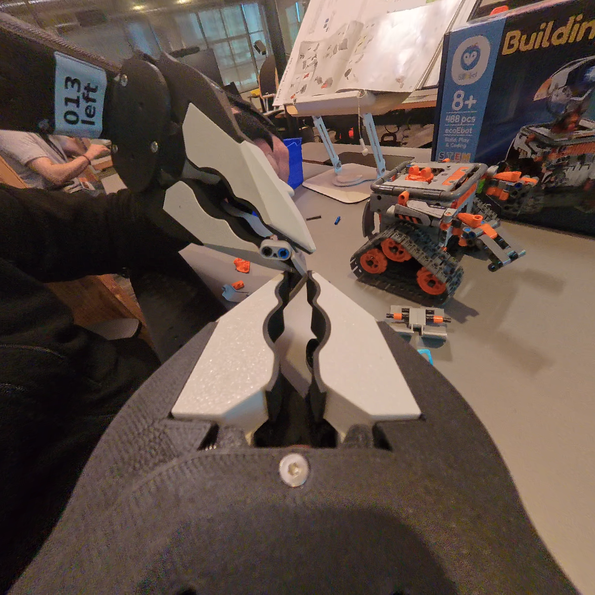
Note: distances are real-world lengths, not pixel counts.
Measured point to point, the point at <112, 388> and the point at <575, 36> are 61 cm apart.
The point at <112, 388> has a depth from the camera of 30 cm.
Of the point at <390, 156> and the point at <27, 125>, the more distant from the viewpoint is the point at <390, 156>.
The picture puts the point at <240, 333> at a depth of 9 cm.
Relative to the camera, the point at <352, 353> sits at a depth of 8 cm.
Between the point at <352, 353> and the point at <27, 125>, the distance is 19 cm.
